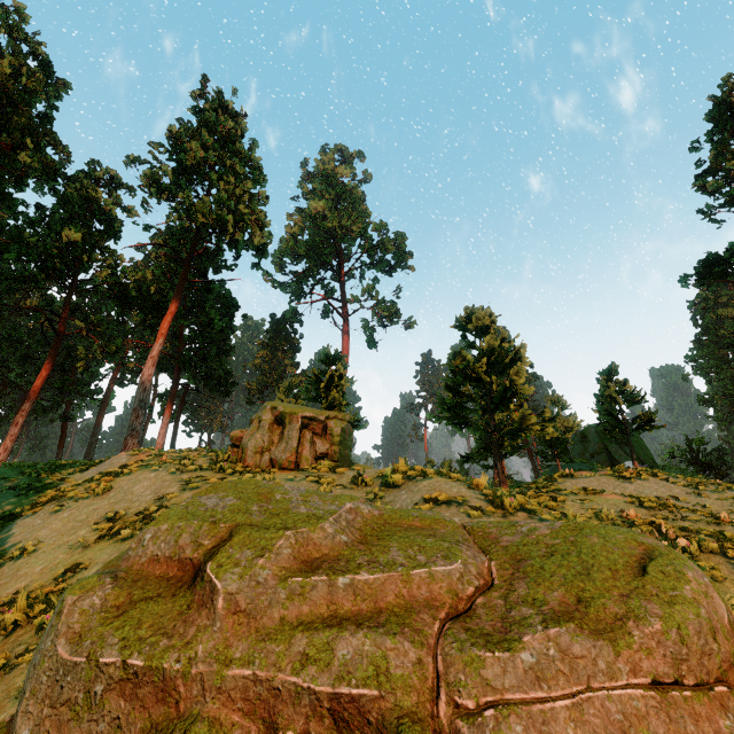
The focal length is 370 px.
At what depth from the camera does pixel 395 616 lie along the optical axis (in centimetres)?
246

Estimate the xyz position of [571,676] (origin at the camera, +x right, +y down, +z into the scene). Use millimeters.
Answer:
(1154, 1742, 2068)

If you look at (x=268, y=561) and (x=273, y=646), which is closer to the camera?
(x=273, y=646)

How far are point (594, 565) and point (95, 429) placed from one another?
57834 millimetres

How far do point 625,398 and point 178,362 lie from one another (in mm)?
32815

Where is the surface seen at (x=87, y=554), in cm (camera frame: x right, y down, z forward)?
(-624, 419, 820)

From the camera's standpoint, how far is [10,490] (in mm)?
13297

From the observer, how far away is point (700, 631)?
232 cm

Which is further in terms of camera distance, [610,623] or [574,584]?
[574,584]

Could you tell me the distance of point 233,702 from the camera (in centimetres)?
217

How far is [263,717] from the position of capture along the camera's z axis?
2.13 metres

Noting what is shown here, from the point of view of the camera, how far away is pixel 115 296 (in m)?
30.7

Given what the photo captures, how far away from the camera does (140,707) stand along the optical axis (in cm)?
223

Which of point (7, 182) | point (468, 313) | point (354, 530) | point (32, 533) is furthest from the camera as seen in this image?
point (7, 182)

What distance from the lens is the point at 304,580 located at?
2.64 meters

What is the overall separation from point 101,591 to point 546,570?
3.39 meters

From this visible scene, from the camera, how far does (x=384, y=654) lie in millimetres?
2209

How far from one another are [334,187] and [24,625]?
6150 centimetres

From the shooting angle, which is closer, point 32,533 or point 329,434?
point 32,533

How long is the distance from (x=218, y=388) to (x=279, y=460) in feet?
88.8

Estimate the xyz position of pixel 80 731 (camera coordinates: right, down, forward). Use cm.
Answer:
(-174, 221, 223)

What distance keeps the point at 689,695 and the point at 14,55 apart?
39612mm

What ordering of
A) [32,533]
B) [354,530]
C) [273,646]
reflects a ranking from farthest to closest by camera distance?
[32,533] > [354,530] > [273,646]
